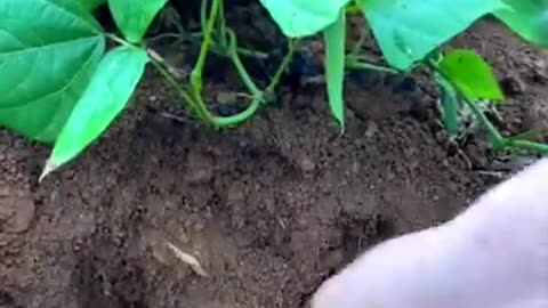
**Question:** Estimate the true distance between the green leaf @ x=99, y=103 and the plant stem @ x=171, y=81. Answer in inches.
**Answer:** 3.2 inches

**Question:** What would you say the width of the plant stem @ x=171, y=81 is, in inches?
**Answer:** 0.1 inches

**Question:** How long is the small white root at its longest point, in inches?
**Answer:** 0.9 inches

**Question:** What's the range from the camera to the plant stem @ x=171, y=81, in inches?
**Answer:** 40.5 inches

